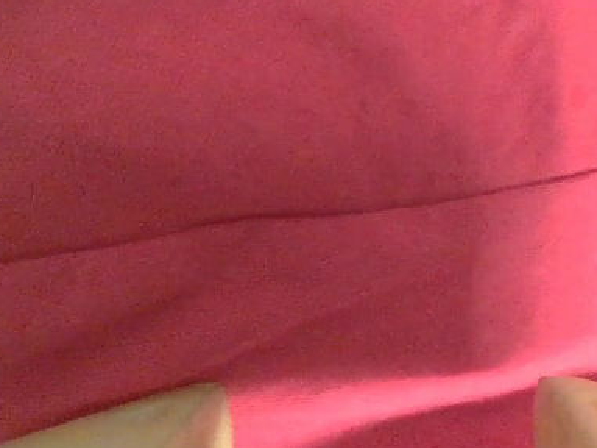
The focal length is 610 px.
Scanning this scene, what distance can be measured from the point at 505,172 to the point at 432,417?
0.135 ft

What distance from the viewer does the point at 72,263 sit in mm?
85

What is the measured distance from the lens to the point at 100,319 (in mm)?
88

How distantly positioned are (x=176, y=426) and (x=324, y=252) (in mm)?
29

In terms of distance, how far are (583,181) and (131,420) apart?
0.252 ft

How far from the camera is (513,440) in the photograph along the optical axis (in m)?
0.102

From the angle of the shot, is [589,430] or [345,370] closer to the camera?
[589,430]

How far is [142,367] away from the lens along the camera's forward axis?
0.297ft

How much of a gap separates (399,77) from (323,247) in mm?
26

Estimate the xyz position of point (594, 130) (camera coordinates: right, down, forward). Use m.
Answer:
(0.048, -0.015, 0.093)

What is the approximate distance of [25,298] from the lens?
0.085 metres

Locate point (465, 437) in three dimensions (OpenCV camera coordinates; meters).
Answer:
(0.028, 0.035, 0.100)

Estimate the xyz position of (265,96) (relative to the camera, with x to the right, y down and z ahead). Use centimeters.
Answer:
(-0.4, -1.7, 8.0)

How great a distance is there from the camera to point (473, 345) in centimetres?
9.7

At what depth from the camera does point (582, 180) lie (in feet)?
0.315

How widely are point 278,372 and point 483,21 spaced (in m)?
0.058

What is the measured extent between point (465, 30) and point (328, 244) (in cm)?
3.6

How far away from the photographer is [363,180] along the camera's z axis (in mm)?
87

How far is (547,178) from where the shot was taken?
9.4 cm
